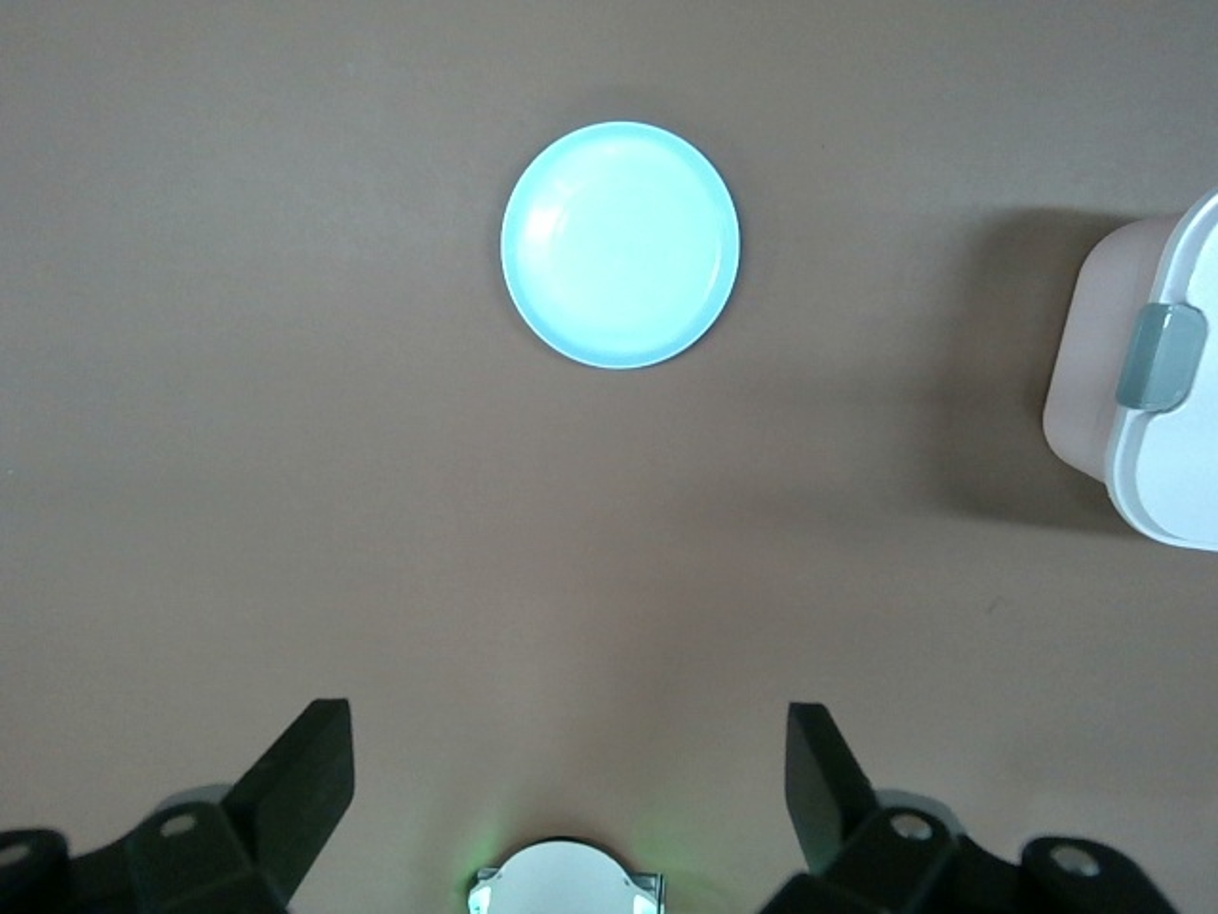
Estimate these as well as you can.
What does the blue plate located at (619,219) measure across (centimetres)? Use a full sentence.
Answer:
The true width of the blue plate located at (619,219) is 18.5 cm.
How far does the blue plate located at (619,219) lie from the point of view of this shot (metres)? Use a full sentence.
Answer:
Looking through the camera, the blue plate located at (619,219) is about 0.579 m away.
